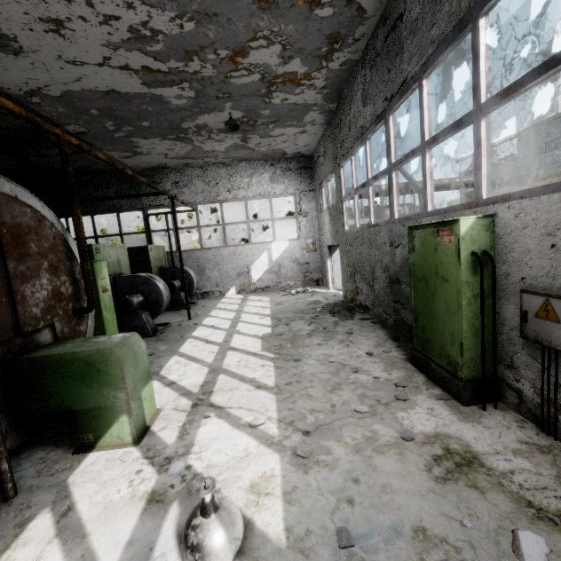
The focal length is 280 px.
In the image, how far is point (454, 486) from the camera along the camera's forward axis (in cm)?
262

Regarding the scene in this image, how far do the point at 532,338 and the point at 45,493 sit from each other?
220 inches

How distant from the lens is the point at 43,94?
7.43 meters

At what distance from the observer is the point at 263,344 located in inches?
277

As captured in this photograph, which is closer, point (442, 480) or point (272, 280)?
point (442, 480)

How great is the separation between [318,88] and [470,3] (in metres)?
5.55

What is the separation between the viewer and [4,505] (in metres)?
2.94

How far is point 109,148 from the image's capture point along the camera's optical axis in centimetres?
1134

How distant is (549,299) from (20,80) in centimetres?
1096

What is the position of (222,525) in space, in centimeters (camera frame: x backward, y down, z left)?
(-225, 195, 46)

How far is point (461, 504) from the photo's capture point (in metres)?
2.45

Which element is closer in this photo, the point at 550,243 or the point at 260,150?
the point at 550,243

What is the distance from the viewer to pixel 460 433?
330 centimetres

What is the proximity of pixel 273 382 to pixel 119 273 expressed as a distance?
7245 millimetres

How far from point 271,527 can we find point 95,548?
4.91ft

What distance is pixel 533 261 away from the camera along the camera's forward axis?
311cm

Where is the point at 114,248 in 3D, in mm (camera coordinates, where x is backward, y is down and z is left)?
(-9478, -1080, 5527)

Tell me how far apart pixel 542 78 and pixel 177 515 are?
5578 millimetres

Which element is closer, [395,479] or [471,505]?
[471,505]

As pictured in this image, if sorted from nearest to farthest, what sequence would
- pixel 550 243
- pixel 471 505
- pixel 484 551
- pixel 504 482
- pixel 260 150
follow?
pixel 484 551
pixel 471 505
pixel 504 482
pixel 550 243
pixel 260 150

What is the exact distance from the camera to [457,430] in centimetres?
336

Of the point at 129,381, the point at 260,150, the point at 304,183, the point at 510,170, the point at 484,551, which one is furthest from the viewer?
the point at 510,170

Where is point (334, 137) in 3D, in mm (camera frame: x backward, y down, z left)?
(-10369, -5223, -1953)
